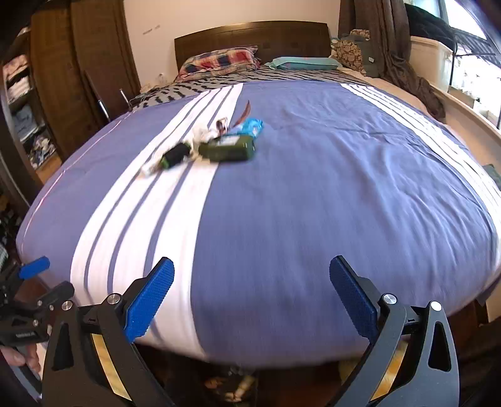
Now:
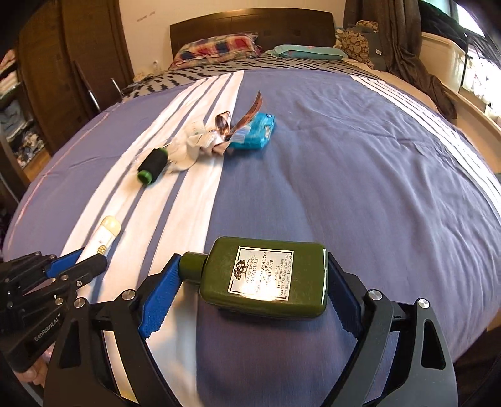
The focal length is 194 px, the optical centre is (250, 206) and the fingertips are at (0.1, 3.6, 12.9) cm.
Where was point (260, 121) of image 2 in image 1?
[250, 123]
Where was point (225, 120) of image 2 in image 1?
[223, 124]
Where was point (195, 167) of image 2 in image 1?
[199, 159]
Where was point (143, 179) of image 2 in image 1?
[161, 166]
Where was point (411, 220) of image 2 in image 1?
[362, 184]
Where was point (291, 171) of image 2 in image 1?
[269, 158]
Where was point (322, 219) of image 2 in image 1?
[291, 194]
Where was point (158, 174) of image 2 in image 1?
[173, 162]
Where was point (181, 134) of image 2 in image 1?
[190, 136]
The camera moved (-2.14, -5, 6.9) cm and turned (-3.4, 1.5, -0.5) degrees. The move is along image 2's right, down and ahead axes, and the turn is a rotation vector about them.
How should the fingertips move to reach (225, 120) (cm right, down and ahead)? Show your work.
In image 1: (223, 124)
Lens distortion: too large to triangulate
Depth by eye ≈ 24.4 cm
Right of the camera ≈ -3.4 cm
Down from the camera ≈ -11.6 cm
From the fingertips = (right, down, depth) − fingertips = (-3.4, -11.6, 24.4) − (0.1, 3.6, 12.9) = (-3.5, -15.2, 11.5) cm
Would the fingertips close on that exact spot? no
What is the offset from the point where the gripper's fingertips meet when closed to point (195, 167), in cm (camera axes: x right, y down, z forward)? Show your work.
In image 1: (199, 159)
Lens distortion: too large to triangulate
Depth by eye ≈ 21.7 cm
Right of the camera ≈ -6.5 cm
Down from the camera ≈ -4.5 cm
From the fingertips = (right, down, depth) − fingertips = (-6.5, -4.5, 21.7) − (0.1, 3.6, 12.9) = (-6.6, -8.1, 8.8) cm
Would the fingertips close on that exact spot? no
